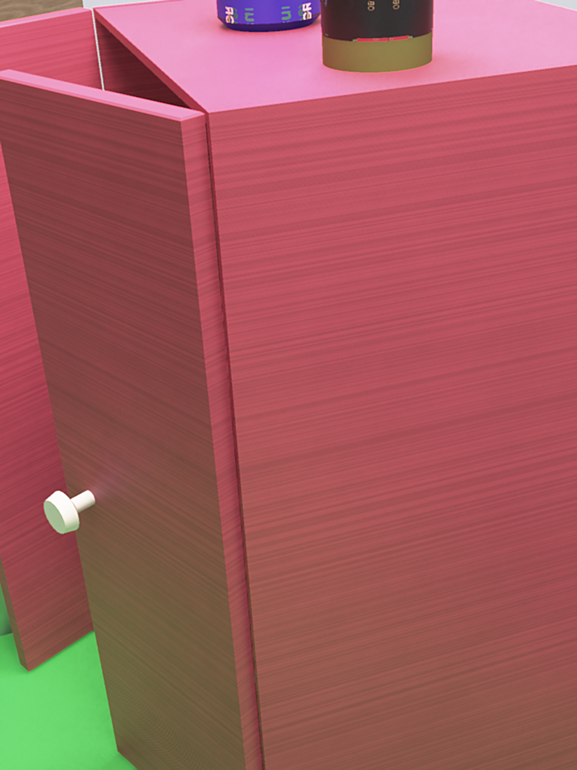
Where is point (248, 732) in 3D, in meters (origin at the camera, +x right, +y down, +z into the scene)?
(-0.026, 0.221, 0.633)

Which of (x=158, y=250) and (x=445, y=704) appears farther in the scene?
(x=445, y=704)

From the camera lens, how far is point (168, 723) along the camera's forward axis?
2.318ft

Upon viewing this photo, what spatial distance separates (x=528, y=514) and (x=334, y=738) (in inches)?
7.82

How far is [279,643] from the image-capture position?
1.988ft

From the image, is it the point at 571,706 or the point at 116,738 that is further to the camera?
the point at 116,738

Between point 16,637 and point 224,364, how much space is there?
0.476m

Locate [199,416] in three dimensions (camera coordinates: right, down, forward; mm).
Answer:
(-47, 17, 520)

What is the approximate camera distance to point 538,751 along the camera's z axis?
74.3 centimetres

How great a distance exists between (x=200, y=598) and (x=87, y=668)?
34.0 cm

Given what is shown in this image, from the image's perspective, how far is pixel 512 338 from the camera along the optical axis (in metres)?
0.555

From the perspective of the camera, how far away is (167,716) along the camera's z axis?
703mm

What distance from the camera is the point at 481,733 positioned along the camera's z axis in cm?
71.0

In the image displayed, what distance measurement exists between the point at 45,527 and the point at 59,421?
231 millimetres

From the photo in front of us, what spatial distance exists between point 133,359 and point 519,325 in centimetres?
21.5

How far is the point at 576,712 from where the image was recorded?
0.735m

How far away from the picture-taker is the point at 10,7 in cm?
554.0

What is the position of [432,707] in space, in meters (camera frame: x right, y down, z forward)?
(0.098, 0.221, 0.680)

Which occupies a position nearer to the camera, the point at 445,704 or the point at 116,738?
the point at 445,704

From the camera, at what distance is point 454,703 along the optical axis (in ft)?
2.249

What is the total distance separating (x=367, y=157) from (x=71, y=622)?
58.5 centimetres

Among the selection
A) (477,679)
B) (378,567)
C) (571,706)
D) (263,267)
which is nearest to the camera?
(263,267)

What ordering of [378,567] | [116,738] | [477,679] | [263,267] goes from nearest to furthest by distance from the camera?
[263,267]
[378,567]
[477,679]
[116,738]
